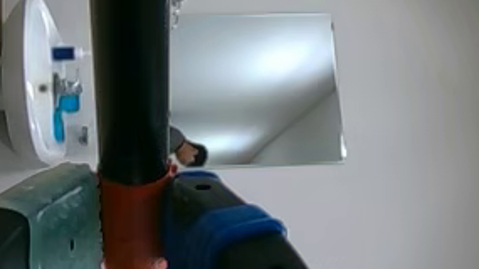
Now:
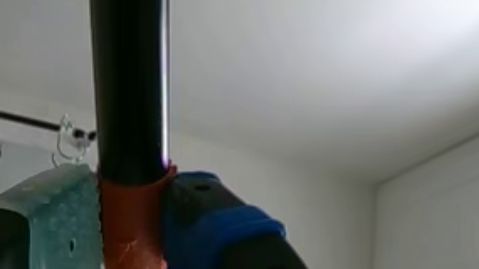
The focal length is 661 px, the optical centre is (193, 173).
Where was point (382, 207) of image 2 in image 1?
out of view
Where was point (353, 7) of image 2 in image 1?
out of view
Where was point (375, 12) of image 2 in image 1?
out of view
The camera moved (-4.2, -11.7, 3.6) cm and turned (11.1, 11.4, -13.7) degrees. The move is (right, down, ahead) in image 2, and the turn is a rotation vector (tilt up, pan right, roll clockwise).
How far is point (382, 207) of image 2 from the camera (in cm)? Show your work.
Same point in image 1: out of view, so can't triangulate
Depth by eye ≈ 275.9 cm
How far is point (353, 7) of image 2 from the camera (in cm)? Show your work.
Same point in image 1: out of view, so can't triangulate
Depth by eye ≈ 172.3 cm
